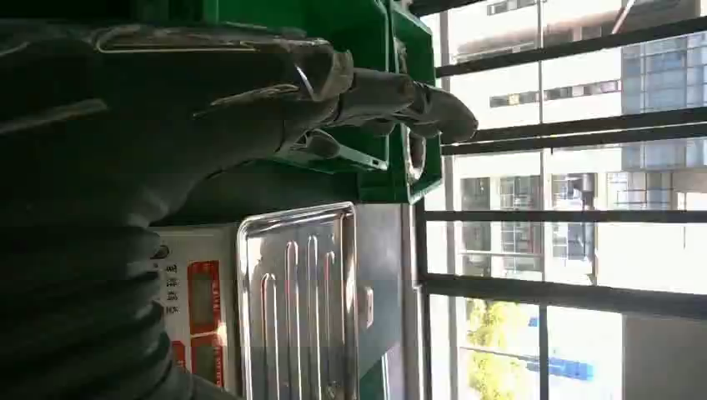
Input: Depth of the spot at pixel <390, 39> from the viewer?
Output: Approx. 63.0cm.
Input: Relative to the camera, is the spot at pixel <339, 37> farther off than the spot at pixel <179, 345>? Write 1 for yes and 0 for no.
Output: 1
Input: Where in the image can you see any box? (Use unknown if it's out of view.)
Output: <358, 42>
